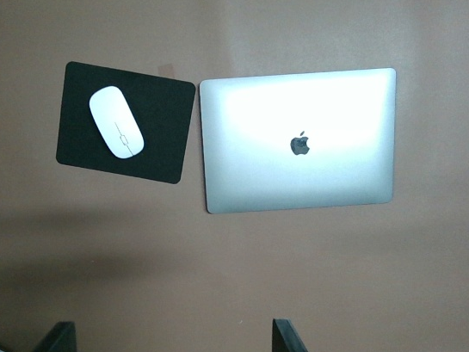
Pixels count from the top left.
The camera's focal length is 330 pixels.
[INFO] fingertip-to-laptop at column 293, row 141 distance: 42.9 cm
